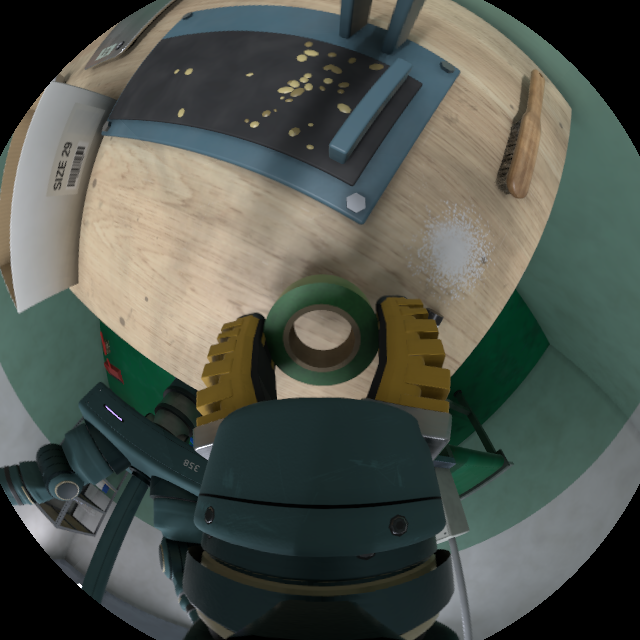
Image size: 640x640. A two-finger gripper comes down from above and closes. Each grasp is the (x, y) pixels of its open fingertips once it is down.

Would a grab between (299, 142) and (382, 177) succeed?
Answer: No

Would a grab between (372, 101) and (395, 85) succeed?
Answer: No

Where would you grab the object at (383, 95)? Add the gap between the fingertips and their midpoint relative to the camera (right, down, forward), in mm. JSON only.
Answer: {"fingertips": [[347, 98], [393, 122]], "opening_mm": 35, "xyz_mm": [34, -141, 93]}

